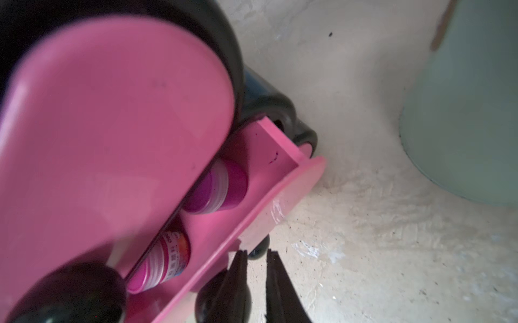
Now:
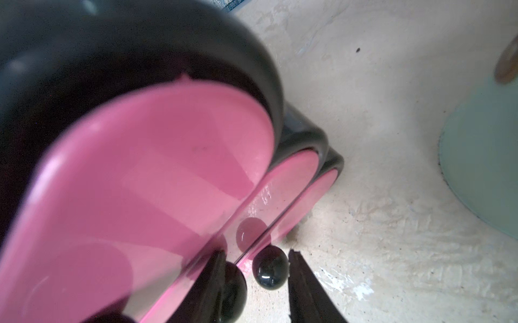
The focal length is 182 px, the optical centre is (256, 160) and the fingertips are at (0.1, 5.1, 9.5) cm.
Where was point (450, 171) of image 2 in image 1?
[409, 142]
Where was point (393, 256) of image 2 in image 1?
[361, 222]
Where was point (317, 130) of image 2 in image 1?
[283, 97]
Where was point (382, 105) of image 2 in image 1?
[351, 85]
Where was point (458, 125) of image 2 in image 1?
[414, 100]
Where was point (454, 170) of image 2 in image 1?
[410, 140]
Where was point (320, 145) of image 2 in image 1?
[287, 114]
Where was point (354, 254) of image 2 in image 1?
[328, 224]
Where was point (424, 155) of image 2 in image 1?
[387, 129]
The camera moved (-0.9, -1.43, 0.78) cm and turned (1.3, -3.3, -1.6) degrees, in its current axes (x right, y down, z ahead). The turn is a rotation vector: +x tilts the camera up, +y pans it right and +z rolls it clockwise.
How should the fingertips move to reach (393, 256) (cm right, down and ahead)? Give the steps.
Same point in image 1: (361, 222)
Lens distortion: small
With the camera's turn undone = (361, 222) rotated by (-1.3, 3.3, 1.6) degrees = (374, 232)
Shift in y = 232 - 256 = -24 px
Pixels from centre = 232 - 160 = 72 px
Depth = (focal length × move down - pixels from centre × move ahead) / shift = (182 × (-1.43) - 72 × 0.78) / (-24) = (-260.26 - 56.16) / (-24) = -316.42 / (-24) = 13.2 cm
Right of the camera ≈ 10.0 cm
Down from the camera ≈ 6.6 cm
Offset = (right, down, depth) - fingertips = (10.0, 6.6, 13.2) - (0.1, 5.1, 9.5) = (9.9, 1.5, 3.7) cm
Between the fingers? no
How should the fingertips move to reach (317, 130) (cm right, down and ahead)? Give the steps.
Same point in image 1: (283, 97)
Lens distortion: small, but non-square pixels can throw off triangulation
Depth by eye ≈ 8.2 cm
Right of the camera = (x - centre x) × depth / focal length = (317 - 256) × 8.2 / 182 = 2.7 cm
Down from the camera = (y - centre y) × depth / focal length = (130 - 160) × 8.2 / 182 = -1.4 cm
Offset = (right, down, depth) - fingertips = (2.7, -1.4, 8.2) - (0.1, 5.1, 9.5) = (2.6, -6.5, -1.3) cm
Between the fingers? no
